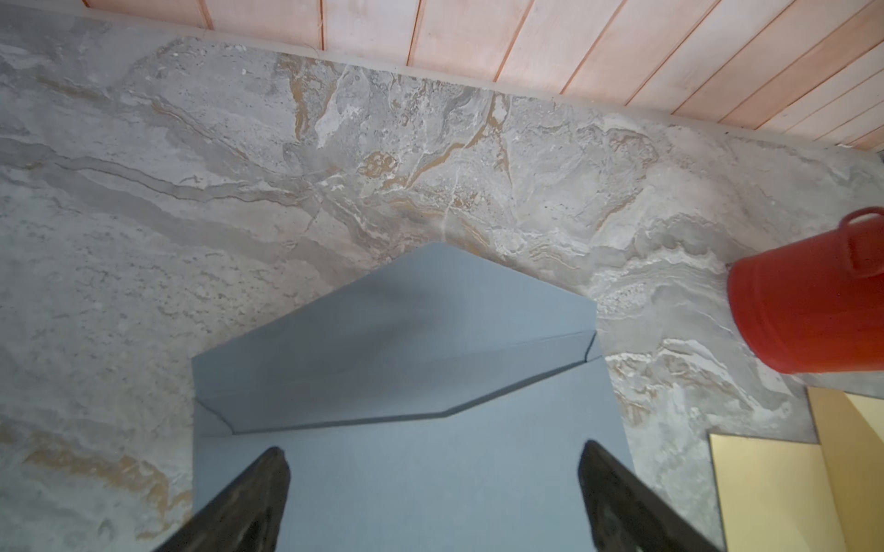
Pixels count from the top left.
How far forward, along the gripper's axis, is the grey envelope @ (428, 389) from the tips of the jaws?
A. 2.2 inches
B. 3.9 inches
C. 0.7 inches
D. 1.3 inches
A
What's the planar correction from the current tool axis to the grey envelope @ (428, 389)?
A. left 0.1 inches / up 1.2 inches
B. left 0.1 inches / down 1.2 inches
B
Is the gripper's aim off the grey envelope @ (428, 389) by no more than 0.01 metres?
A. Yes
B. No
B
